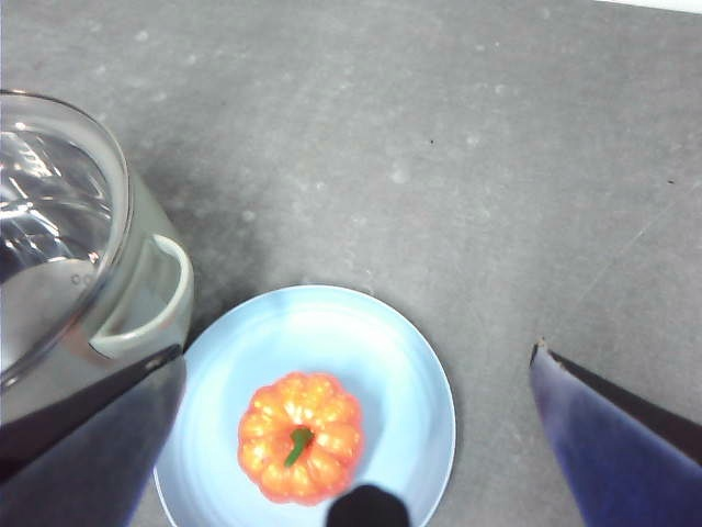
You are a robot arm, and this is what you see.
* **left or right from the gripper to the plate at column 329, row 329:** left
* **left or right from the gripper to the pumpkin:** left
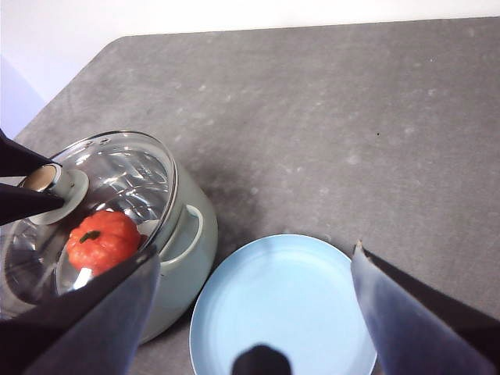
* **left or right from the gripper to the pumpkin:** left
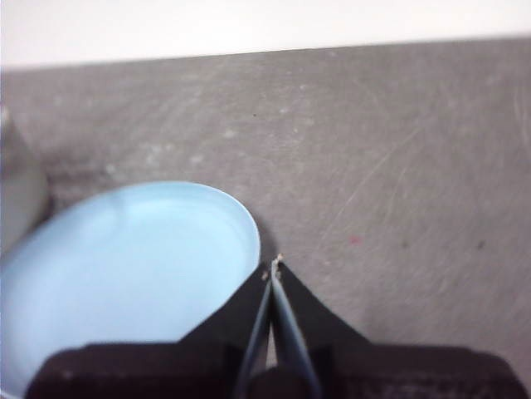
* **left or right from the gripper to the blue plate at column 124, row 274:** left
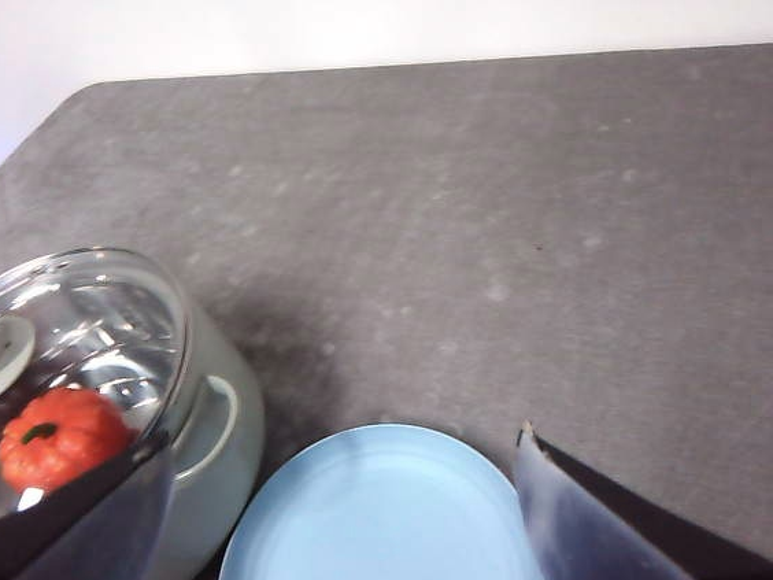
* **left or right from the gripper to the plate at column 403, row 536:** right
